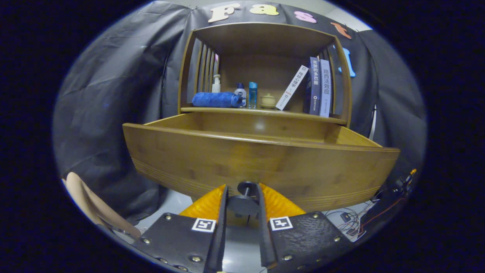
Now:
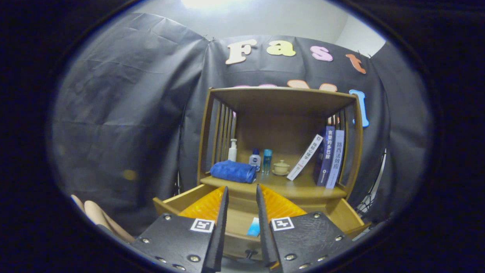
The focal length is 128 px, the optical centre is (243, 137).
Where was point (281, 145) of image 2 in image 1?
[266, 82]
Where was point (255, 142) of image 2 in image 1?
[238, 81]
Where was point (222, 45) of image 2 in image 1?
[205, 10]
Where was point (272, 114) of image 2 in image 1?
[255, 55]
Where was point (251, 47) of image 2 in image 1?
[235, 9]
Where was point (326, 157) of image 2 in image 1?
[315, 83]
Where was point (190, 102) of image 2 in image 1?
[172, 54]
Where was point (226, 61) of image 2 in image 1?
[209, 20]
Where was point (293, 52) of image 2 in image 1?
[276, 12]
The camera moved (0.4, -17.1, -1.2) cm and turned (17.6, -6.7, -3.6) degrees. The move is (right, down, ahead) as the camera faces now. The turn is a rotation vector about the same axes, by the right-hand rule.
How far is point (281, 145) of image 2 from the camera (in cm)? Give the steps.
Same point in image 1: (266, 82)
Lens distortion: too large to triangulate
Estimated depth ~ 66.0 cm
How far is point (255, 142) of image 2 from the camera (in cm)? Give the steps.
Same point in image 1: (238, 81)
Lens distortion: too large to triangulate
Estimated depth ~ 70.1 cm
